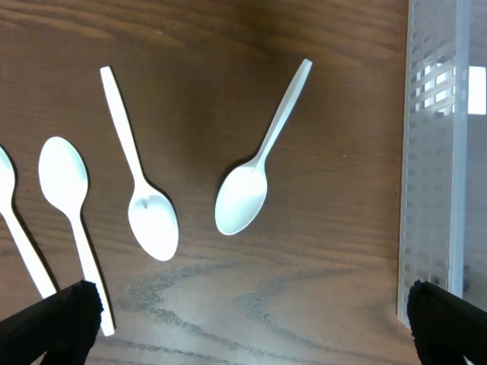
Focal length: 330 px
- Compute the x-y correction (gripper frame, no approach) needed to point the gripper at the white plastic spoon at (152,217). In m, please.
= left by 0.082, down by 0.075
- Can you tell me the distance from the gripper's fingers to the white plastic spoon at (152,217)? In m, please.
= 0.198
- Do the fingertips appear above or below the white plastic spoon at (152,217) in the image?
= below
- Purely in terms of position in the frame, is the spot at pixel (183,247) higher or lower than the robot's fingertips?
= higher
